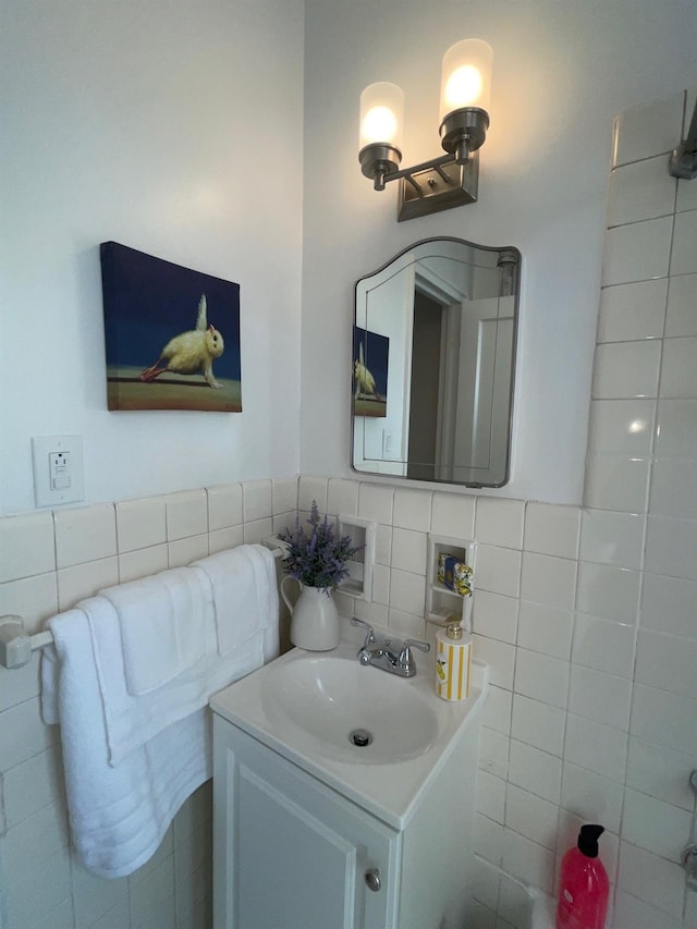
### The light switch plate, the vanity countertop: bigger?
the vanity countertop

### Report the depth value at the striped container.
94.2 cm

### How long do you think the white ceramic pitcher is?
18.8 cm

